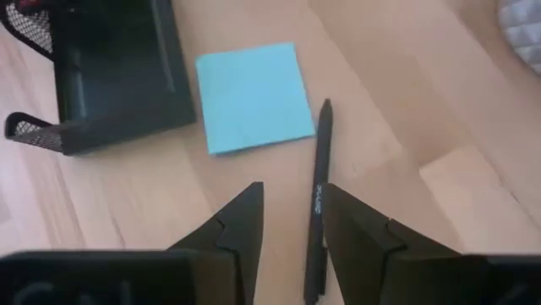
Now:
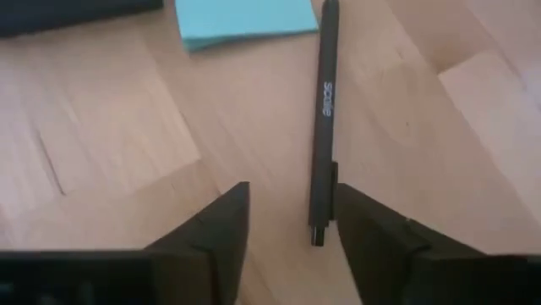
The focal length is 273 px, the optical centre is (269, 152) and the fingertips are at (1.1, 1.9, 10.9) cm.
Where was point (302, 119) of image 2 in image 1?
[300, 212]
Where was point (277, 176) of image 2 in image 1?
[279, 255]
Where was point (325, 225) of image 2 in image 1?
[315, 299]
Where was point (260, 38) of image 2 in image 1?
[269, 144]
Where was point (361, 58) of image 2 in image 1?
[351, 158]
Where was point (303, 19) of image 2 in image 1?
[303, 128]
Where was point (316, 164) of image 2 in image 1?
[310, 250]
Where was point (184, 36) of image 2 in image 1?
[212, 149]
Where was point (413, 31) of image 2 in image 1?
[399, 130]
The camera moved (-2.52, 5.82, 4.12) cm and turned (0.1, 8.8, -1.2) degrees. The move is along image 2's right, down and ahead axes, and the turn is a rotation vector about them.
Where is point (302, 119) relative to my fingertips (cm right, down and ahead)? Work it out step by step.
Match in image 1: (300, 212)
Lens distortion: small
With the camera's turn undone = (300, 212) rotated by (-0.1, -8.8, 1.2) degrees = (257, 212)
Disparity in y = 212 − 119 = 93 px
Pixels from centre = 212 − 152 = 60 px
Depth = (focal length × move down − pixels from centre × move ahead) / disparity = (273 × 5.82 − 60 × 4.12) / 93 = (1588.86 − 247.2) / 93 = 1341.66 / 93 = 14.4 cm
Right of the camera = (x − centre x) × depth / focal length = (302 − 269) × 14.4 / 273 = 1.7 cm
Down from the camera = (y − centre y) × depth / focal length = (119 − 152) × 14.4 / 273 = -1.7 cm
Offset = (right, down, depth) − fingertips = (1.7, -1.7, 14.4) − (1.1, 1.9, 10.9) = (0.6, -3.6, 3.5) cm
Would the fingertips close on that exact spot? no
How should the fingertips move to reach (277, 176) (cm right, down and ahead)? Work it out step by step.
Match in image 1: (279, 255)
Lens distortion: small
With the camera's turn undone = (279, 255) rotated by (-0.1, -8.8, 1.2) degrees = (235, 256)
Disparity in y = 256 − 176 = 80 px
Pixels from centre = 256 − 152 = 104 px
Depth = (focal length × move down − pixels from centre × move ahead) / disparity = (273 × 5.82 − 104 × 4.12) / 80 = (1588.86 − 428.48) / 80 = 1160.38 / 80 = 14.5 cm
Right of the camera = (x − centre x) × depth / focal length = (277 − 269) × 14.5 / 273 = 0.4 cm
Down from the camera = (y − centre y) × depth / focal length = (176 − 152) × 14.5 / 273 = 1.3 cm
Offset = (right, down, depth) − fingertips = (0.4, 1.3, 14.5) − (1.1, 1.9, 10.9) = (-0.7, -0.6, 3.6) cm
Would the fingertips close on that exact spot? no
